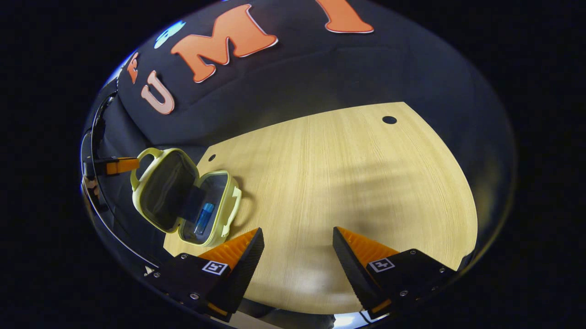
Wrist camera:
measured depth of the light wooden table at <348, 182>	34 centimeters
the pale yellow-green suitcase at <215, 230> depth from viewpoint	30 centimeters
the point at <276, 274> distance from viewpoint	25 centimeters
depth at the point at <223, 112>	56 centimeters
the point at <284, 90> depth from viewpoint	47 centimeters
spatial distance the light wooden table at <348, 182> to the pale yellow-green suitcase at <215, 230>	36 centimeters
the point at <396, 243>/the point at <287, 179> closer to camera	the point at <396, 243>
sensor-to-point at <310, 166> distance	42 centimeters
